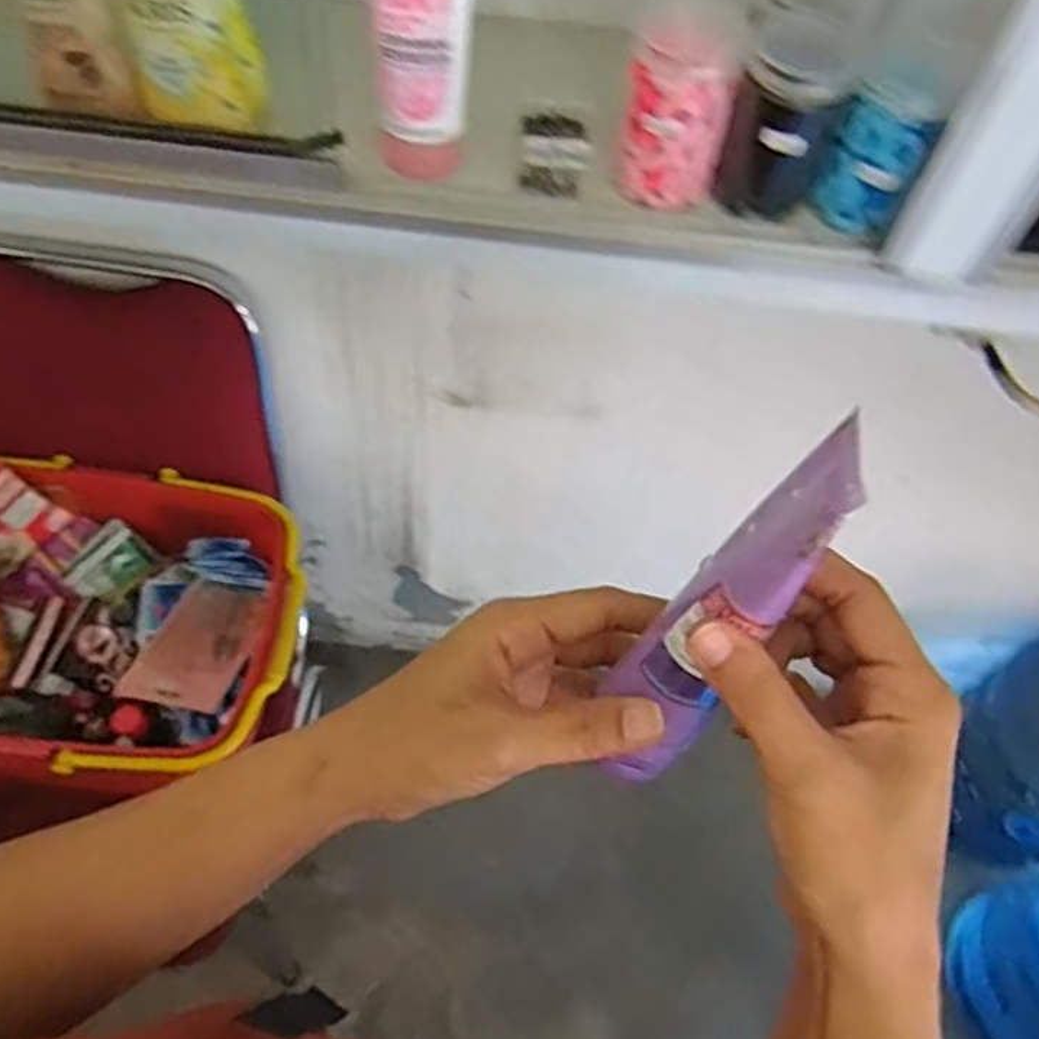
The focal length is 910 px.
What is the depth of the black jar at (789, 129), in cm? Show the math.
Opposite edges: (818, 15), (750, 219)
Physical span ≈ 11.2 cm
Span in pixels = √((818 − 750)² + (219 − 15)²) = 215 px
Distance from the camera = focal length × physical span ÷ span in pixels = 910 × 11.2 ÷ 215 = 47.4 cm
